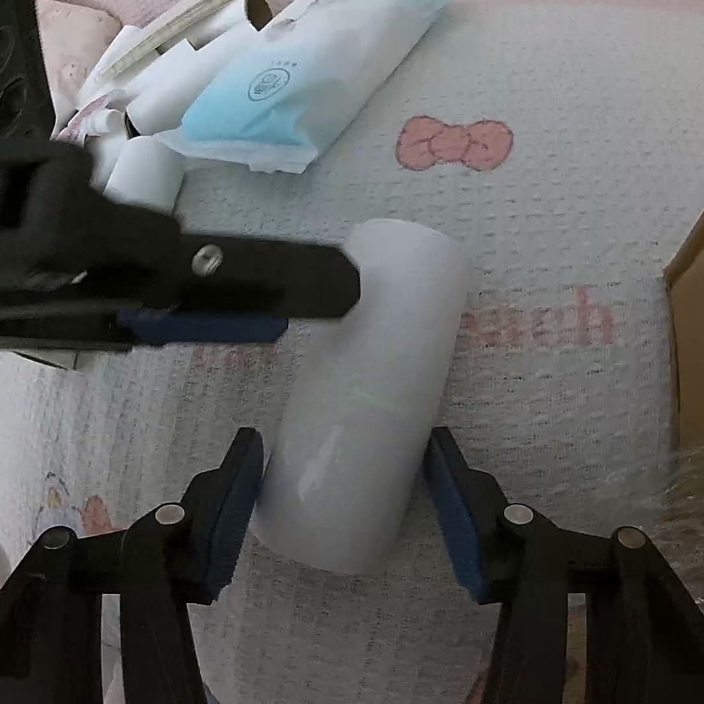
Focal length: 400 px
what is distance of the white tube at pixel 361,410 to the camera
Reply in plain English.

It's roughly 10.0 cm from the lens.

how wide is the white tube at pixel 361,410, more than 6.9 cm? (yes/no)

No.

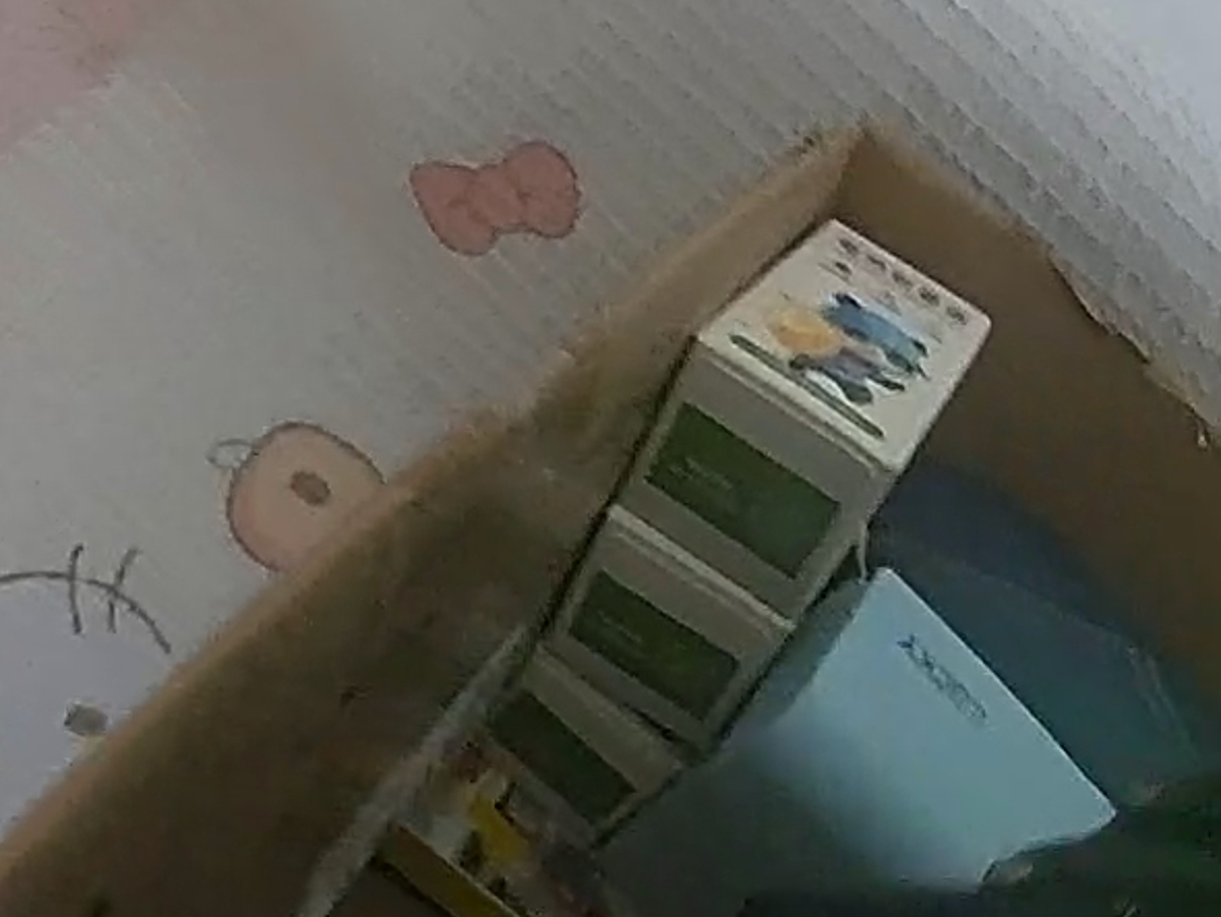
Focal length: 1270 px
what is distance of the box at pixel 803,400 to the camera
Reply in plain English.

It's roughly 25.8 cm from the lens.

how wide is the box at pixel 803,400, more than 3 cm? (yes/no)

Yes.

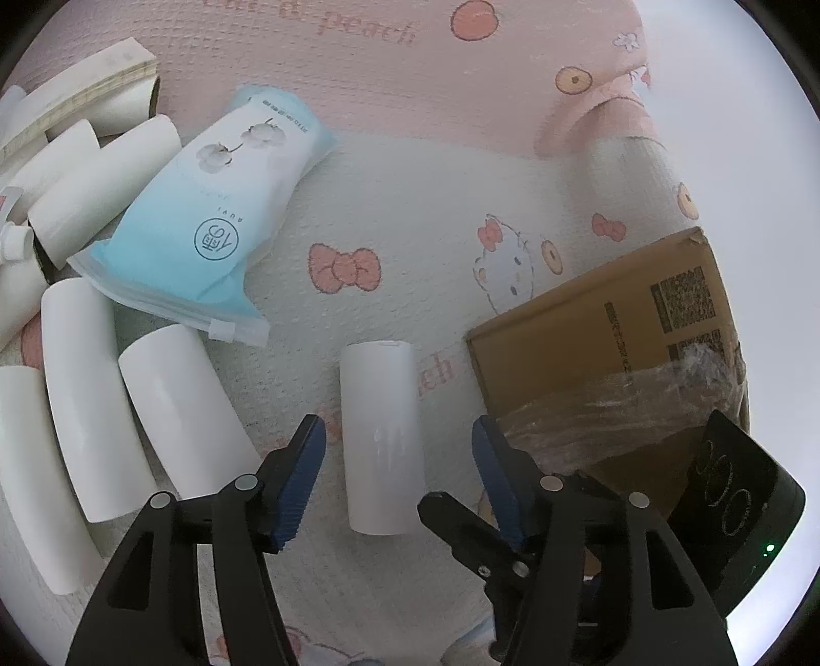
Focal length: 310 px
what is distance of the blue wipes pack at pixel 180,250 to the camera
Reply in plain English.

It's roughly 10.9 cm from the lens.

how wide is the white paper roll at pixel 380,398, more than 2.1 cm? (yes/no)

Yes.

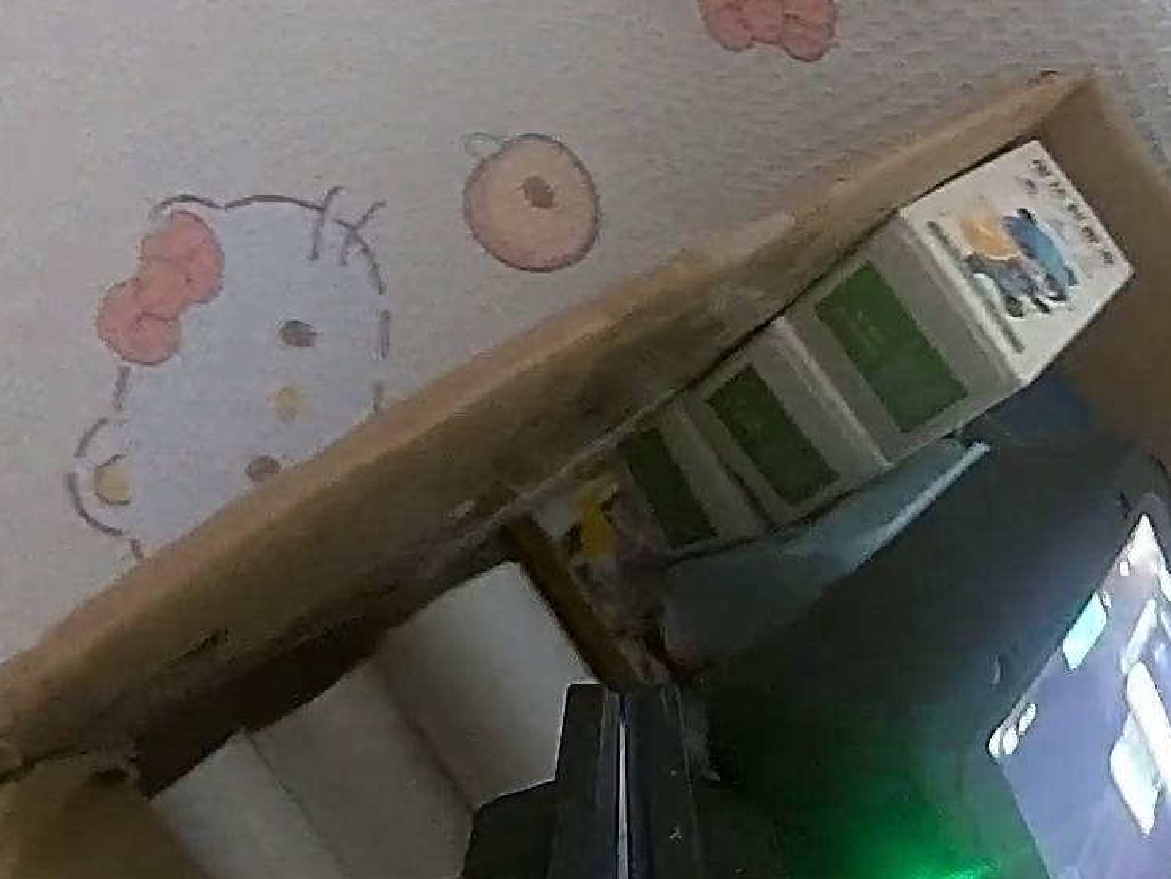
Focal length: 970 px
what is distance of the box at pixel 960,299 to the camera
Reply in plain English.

It's roughly 21.0 cm from the lens.

